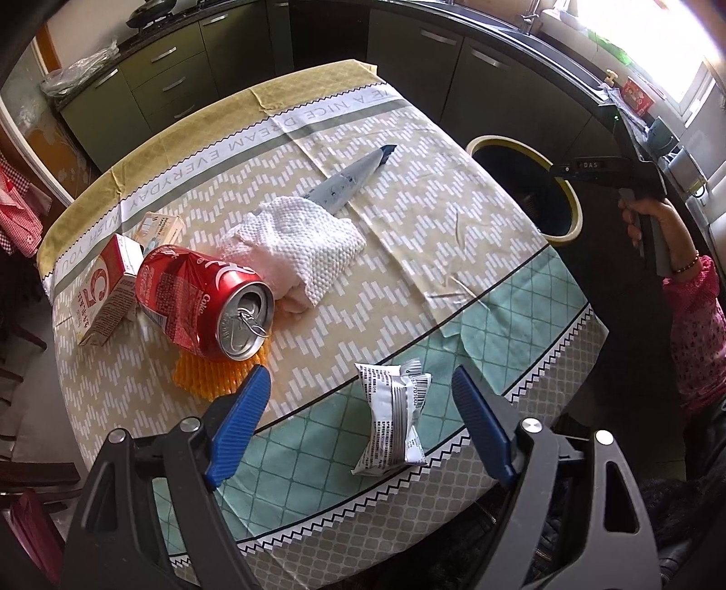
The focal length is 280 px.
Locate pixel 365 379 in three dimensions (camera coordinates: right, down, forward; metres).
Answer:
(0.003, 0.055, 0.184)

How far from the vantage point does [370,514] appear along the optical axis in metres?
0.171

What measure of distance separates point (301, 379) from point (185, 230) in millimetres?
200

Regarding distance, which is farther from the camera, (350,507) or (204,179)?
(204,179)

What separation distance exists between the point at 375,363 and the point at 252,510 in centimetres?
16.4

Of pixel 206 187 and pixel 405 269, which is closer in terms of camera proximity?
pixel 405 269

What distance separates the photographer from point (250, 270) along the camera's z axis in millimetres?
170

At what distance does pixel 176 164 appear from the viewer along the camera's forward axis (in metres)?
0.288

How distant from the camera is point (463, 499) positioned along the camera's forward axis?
0.175 meters

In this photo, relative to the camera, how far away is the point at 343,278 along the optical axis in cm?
23.9

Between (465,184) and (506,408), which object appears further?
(465,184)

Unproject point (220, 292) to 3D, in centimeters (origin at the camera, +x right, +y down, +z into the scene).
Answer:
(-8.0, -0.3, 14.6)

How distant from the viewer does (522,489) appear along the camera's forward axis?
0.161ft

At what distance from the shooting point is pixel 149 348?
0.673 feet

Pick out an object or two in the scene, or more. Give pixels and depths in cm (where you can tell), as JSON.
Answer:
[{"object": "grey tube", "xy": [350, 181], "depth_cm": 24.6}, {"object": "bin", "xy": [566, 199], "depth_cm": 37.9}, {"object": "red cola can", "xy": [204, 302], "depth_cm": 14.4}, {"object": "crumpled silver wrapper", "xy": [392, 410], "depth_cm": 17.1}, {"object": "table", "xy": [408, 149], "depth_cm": 30.3}, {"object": "red-white carton", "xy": [106, 290]}]

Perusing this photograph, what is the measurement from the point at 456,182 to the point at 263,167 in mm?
222

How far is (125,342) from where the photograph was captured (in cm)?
20.5

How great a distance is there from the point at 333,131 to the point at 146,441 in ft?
1.174
